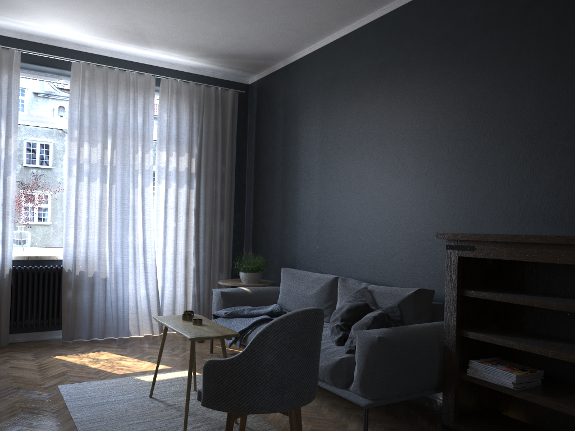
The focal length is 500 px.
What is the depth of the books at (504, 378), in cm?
273.4
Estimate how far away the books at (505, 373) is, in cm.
272.5
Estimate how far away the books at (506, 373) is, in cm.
272.7
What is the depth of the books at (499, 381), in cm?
273.2
